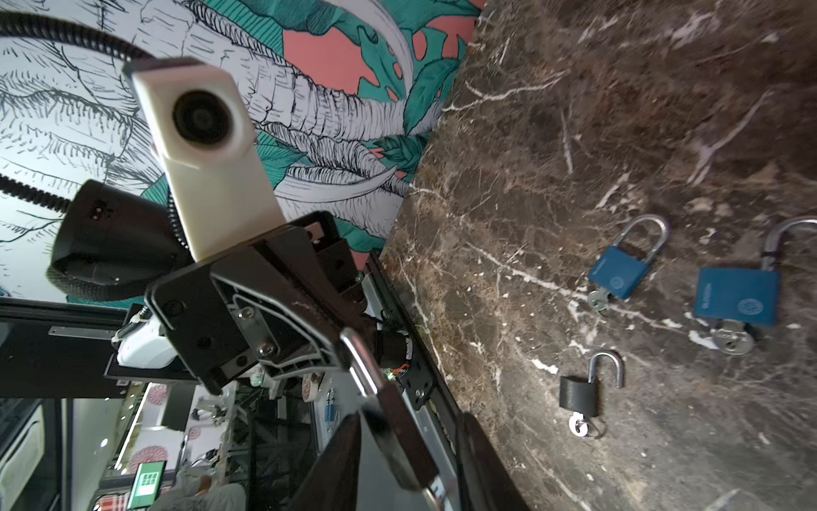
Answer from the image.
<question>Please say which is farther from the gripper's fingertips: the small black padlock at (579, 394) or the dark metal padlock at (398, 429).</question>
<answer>the small black padlock</answer>
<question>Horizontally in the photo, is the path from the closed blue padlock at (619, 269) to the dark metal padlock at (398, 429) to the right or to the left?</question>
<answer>left</answer>
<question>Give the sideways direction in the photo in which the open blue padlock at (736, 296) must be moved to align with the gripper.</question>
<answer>left</answer>
